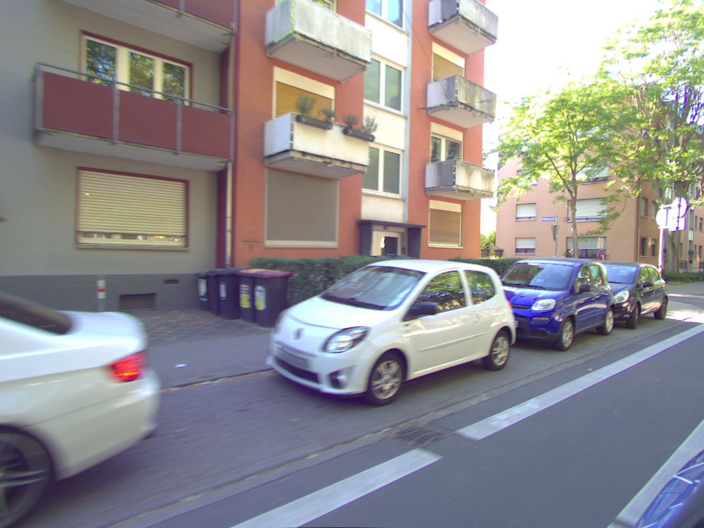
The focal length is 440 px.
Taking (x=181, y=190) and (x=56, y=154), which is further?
(x=181, y=190)

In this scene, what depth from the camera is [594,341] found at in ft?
27.0

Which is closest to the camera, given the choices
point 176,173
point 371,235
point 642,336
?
point 642,336

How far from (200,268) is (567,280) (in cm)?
797

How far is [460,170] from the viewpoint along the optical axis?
14.8 m

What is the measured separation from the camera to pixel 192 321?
865 cm

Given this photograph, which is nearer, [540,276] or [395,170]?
[540,276]

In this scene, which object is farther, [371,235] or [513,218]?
[513,218]

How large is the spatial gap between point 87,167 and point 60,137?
103 cm

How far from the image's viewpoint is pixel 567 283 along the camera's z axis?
25.9 ft

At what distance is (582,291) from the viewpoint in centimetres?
811

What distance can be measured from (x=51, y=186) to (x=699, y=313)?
657 inches

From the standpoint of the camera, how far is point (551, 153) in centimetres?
2901

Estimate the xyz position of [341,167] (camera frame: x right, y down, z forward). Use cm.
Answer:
(-30, -250, 1169)

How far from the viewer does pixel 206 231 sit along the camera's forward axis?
34.7ft

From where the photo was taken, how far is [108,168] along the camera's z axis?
9.05 metres

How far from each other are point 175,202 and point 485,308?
24.9 feet

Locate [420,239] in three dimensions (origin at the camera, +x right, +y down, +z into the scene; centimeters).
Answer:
(241, -83, 1541)

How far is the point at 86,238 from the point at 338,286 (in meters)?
6.38

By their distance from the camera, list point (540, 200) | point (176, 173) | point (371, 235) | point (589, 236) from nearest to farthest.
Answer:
point (176, 173), point (371, 235), point (589, 236), point (540, 200)

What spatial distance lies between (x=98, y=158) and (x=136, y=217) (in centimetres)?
139

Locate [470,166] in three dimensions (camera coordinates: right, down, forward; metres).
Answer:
(4.08, -3.23, 15.17)

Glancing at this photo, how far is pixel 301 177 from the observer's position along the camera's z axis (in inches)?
470
